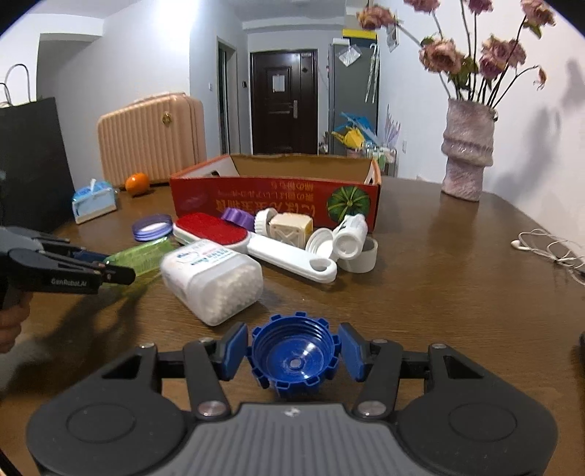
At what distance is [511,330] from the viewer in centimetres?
19.5

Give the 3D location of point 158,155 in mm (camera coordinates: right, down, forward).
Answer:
(-346, -274, 601)

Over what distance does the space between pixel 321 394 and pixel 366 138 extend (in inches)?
103.26

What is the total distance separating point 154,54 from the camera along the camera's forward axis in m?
2.059

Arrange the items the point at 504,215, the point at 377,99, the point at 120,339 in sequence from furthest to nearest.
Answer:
the point at 377,99
the point at 504,215
the point at 120,339

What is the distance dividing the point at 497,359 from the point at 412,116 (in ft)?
5.950

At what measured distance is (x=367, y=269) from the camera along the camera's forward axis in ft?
0.946

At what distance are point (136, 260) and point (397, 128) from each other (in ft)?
7.202

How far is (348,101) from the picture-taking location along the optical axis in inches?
104.29

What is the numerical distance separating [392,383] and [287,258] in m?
0.209

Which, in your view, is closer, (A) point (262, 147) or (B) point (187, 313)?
(B) point (187, 313)

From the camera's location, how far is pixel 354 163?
54.0 centimetres

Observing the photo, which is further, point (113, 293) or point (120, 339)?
point (113, 293)

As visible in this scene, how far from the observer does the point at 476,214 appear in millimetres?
470

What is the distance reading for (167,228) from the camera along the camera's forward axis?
385mm

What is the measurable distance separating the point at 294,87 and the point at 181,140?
4445mm

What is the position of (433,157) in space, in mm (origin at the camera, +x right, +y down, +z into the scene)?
(741, -554, 1230)

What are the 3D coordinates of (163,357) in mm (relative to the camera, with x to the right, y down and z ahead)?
(-51, 37, 93)

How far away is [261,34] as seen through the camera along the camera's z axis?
3.535 meters

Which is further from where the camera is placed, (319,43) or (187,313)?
(319,43)

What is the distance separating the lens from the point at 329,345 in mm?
152

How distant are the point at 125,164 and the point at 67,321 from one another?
1.861ft

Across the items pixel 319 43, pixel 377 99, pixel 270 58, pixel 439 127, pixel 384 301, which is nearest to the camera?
pixel 384 301
